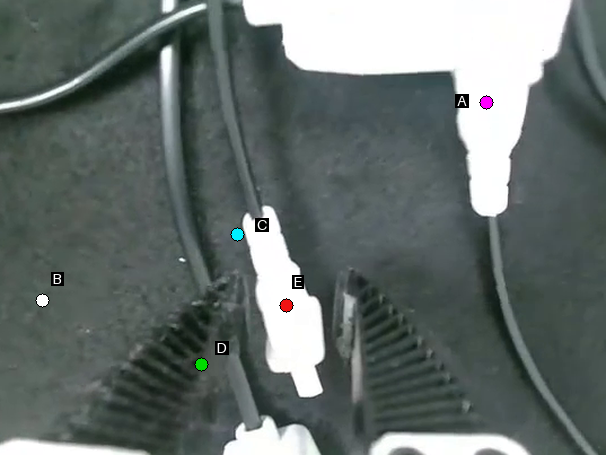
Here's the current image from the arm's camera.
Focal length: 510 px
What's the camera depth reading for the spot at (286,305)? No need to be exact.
12cm
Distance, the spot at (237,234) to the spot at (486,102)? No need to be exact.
7cm
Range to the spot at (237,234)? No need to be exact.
14cm
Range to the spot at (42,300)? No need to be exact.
14cm
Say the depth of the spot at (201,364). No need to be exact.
10cm
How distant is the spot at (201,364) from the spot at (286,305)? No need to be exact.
3cm
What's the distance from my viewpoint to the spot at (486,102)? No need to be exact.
11cm
